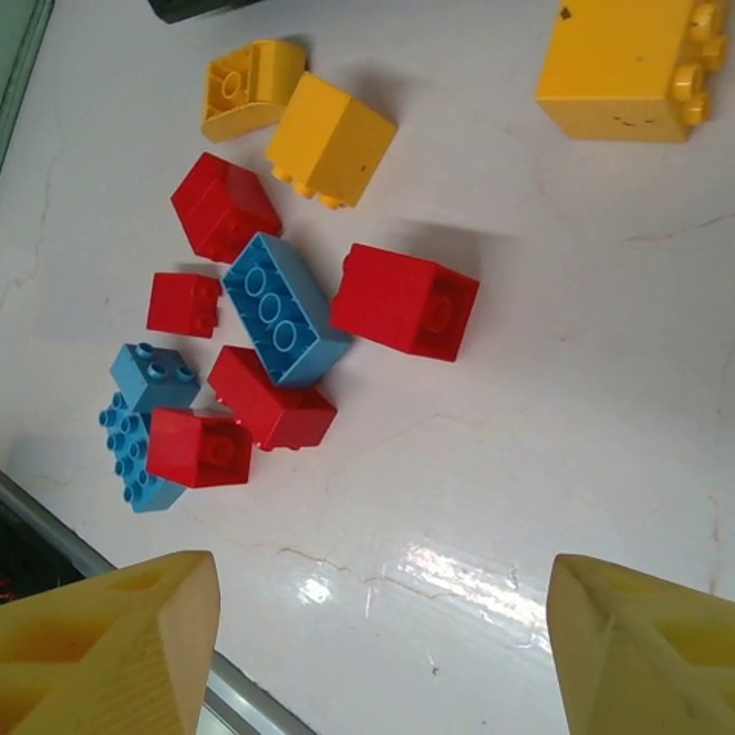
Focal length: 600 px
Q1. Is pulling the longer light blue lego at pixel <149, 493> to the right in the photo a way to move it away from the yellow lego at pixel <628, 68>?
A1. No.

Q2. Suppose the yellow brick at pixel <250, 83> and the yellow lego at pixel <628, 68> swapped spots. In the image, which side of the yellow brick at pixel <250, 83> would the yellow lego at pixel <628, 68> then be on: left or right?
A2. Left.

Q3. If the only one of the yellow brick at pixel <250, 83> and the yellow lego at pixel <628, 68> left unmoved is the one nearest the lens, is the yellow brick at pixel <250, 83> left unmoved?
A3. No.

